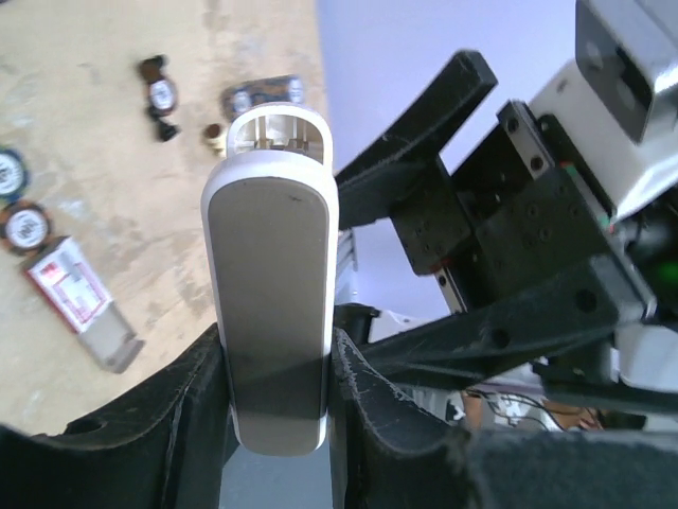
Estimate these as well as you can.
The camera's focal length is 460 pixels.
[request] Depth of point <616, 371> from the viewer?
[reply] 46.1 cm
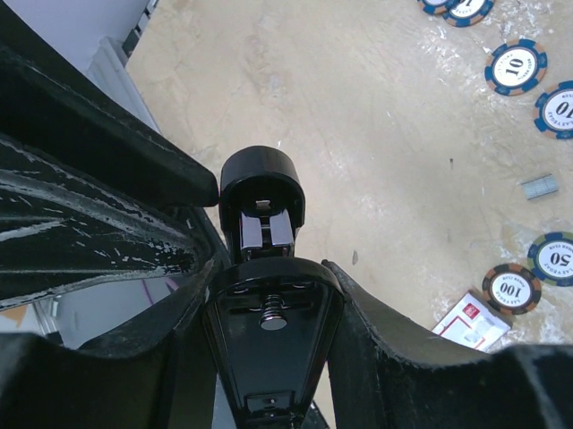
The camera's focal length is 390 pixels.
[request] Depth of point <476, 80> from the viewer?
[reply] 30.9 cm
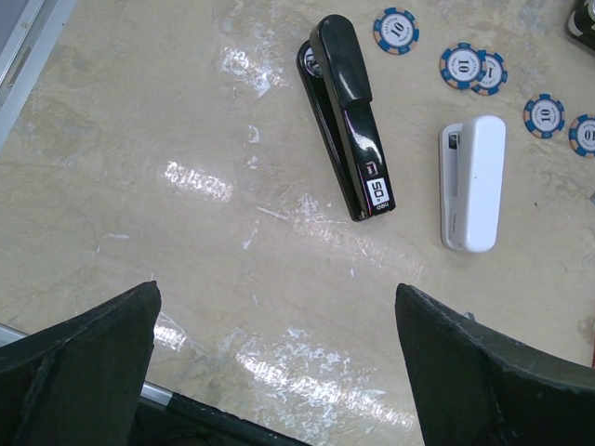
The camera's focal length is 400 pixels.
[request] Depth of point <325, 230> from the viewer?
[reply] 33.0 cm
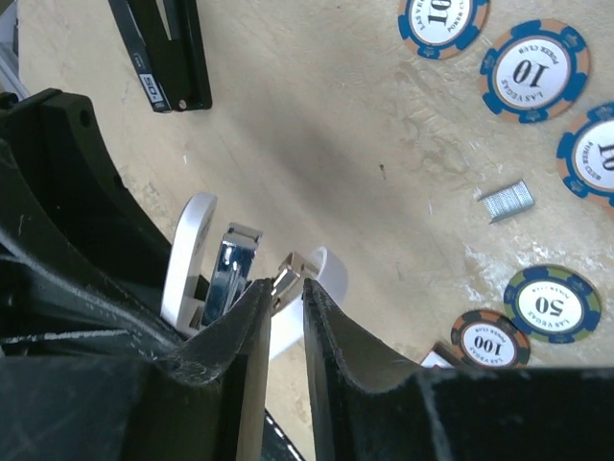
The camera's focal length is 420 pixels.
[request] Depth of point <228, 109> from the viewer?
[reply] 29.1 cm
